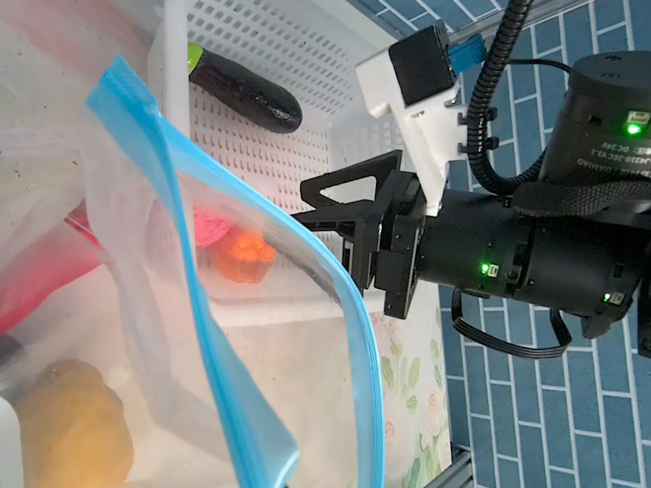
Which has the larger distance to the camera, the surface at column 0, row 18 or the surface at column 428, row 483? The surface at column 428, row 483
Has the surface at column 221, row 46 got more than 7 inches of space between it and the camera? Yes
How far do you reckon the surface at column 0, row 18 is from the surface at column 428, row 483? 31.0 inches
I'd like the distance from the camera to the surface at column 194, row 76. 14.8 inches
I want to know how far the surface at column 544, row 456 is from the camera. 31.1 inches
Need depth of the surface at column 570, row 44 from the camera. 30.9 inches
